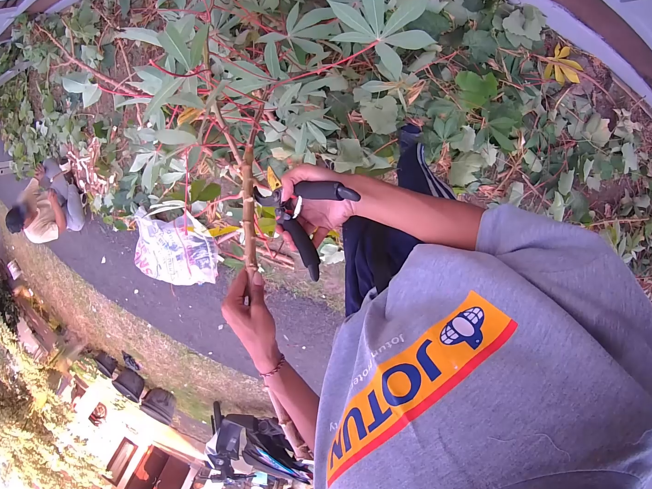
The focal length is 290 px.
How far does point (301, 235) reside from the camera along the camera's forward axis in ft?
1.276

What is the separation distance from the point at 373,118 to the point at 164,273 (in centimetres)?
142.6

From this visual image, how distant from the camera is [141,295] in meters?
2.046

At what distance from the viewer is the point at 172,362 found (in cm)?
265.1

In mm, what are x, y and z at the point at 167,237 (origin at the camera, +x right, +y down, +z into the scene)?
(-936, -33, 1493)

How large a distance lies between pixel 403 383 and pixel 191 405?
174.74 inches

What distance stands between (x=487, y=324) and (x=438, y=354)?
4.9 centimetres

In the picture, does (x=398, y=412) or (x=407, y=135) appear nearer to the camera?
(x=398, y=412)

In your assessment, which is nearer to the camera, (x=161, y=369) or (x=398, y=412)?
(x=398, y=412)

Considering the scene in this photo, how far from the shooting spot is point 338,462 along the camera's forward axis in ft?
0.687

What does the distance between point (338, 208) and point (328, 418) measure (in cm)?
27.8

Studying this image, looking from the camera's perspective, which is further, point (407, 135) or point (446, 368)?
point (407, 135)

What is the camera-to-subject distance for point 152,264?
1.507 metres

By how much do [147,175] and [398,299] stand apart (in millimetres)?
589

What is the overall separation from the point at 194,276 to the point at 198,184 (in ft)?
3.288

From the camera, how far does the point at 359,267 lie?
51.8 centimetres

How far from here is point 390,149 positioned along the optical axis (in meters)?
1.174

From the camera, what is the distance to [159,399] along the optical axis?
2875 mm

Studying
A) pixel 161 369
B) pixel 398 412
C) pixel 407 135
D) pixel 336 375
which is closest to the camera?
pixel 398 412

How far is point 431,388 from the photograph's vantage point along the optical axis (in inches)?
7.53

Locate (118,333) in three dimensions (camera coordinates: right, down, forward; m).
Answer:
(-2.629, 1.162, 2.775)

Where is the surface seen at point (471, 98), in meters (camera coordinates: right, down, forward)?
(0.561, -0.554, 0.882)

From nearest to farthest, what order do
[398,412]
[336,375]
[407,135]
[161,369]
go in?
[398,412]
[336,375]
[407,135]
[161,369]
